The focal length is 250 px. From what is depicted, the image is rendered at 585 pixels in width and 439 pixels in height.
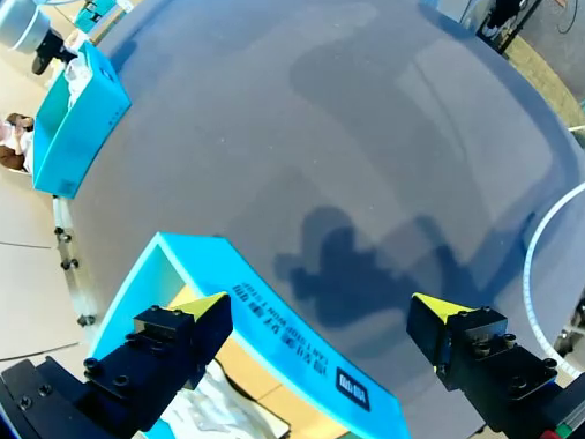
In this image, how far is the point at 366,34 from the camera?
0.342m

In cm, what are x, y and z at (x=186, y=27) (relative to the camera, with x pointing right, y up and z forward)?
(-29.3, 47.9, 43.6)

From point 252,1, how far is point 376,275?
64.1cm

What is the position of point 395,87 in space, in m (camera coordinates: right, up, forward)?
(0.160, 0.211, 0.323)

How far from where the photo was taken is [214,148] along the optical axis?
36.9cm

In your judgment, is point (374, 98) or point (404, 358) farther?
point (374, 98)

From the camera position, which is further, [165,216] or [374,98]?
[165,216]

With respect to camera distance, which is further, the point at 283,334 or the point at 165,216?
the point at 165,216

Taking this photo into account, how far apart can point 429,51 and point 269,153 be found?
1.154ft

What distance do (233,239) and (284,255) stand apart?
0.078 metres

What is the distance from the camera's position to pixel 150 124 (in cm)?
40.8

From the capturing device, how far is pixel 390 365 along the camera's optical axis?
285 millimetres

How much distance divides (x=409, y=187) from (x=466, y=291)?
0.583 feet

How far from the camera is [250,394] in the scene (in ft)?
1.034

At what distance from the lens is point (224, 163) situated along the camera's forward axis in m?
0.362

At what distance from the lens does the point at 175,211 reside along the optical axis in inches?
14.62

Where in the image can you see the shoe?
(225, 431)

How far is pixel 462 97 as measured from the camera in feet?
0.980
